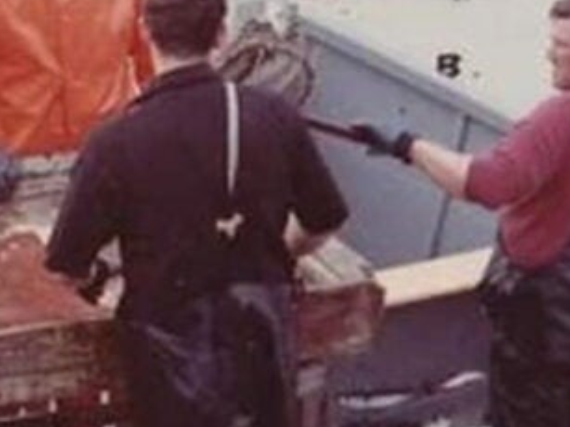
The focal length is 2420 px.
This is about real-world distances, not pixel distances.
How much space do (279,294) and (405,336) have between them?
13.6 feet

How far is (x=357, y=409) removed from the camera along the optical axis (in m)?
9.60

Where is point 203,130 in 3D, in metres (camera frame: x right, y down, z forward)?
(-0.19, -0.19, 5.63)

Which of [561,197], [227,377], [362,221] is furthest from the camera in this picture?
[362,221]

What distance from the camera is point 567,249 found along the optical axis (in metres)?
7.04

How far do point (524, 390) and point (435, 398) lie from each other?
2.38m

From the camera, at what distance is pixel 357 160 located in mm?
11303

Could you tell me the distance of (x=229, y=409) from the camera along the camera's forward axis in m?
5.77

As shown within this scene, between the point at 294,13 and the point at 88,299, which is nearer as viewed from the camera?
the point at 88,299

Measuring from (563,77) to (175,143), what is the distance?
174 centimetres

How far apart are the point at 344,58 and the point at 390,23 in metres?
0.59

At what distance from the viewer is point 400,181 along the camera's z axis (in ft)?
36.4

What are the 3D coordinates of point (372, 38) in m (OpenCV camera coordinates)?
(0.43, -0.86, 11.95)

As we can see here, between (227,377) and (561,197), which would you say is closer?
(227,377)

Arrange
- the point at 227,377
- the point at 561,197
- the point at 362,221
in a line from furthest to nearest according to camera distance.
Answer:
the point at 362,221 > the point at 561,197 > the point at 227,377

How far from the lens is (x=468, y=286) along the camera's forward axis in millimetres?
9516

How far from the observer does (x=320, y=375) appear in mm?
6305

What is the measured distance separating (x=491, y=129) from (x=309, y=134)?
468 centimetres

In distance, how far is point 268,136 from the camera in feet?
18.6

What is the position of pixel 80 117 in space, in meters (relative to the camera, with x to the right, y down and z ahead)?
(-0.65, -0.30, 7.72)

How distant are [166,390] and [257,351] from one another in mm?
240

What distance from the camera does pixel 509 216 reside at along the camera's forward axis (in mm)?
7110
